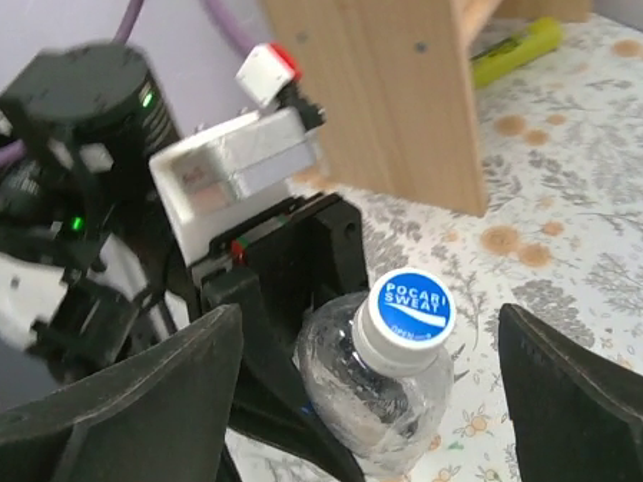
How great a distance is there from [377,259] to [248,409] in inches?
14.01

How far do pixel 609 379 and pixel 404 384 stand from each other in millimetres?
120

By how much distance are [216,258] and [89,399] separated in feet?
0.519

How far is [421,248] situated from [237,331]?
47.1cm

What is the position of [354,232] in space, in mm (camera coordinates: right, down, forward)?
(16, -4, 266)

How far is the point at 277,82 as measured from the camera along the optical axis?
0.741ft

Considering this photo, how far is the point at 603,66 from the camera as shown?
0.694 meters

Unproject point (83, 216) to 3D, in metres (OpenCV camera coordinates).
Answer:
(-0.127, -0.013, 0.314)

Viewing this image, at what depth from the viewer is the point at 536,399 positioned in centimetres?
10.9

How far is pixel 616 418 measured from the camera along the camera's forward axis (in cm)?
7.3

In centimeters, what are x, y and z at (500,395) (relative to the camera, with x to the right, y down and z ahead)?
(15.4, 13.3, 46.9)

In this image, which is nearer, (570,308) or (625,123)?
(570,308)

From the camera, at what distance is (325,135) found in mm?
639

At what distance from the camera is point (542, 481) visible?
0.106m

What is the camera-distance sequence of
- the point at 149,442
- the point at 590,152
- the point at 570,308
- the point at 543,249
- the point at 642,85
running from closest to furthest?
1. the point at 149,442
2. the point at 570,308
3. the point at 543,249
4. the point at 590,152
5. the point at 642,85

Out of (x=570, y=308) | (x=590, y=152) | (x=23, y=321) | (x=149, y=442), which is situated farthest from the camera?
(x=590, y=152)

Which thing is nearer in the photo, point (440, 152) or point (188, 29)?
point (440, 152)

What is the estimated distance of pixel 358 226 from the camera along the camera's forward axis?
0.267m

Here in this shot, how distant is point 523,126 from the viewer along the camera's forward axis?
26.30 inches

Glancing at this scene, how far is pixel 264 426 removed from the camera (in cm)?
27.5

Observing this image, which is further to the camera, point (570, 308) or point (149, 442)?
point (570, 308)

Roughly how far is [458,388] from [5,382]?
511 millimetres

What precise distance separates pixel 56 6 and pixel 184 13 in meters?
0.140
